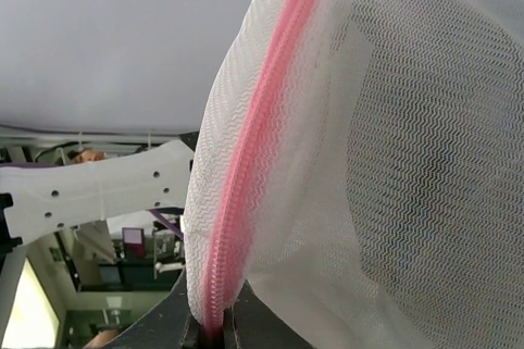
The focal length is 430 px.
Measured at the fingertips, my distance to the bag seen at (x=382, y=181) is 0.063 m.
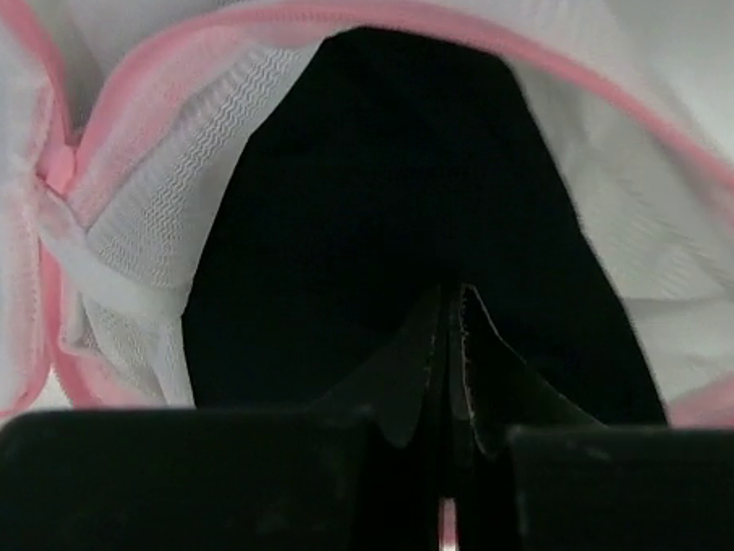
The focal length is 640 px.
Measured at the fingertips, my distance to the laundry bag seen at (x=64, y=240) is 0.104 m.
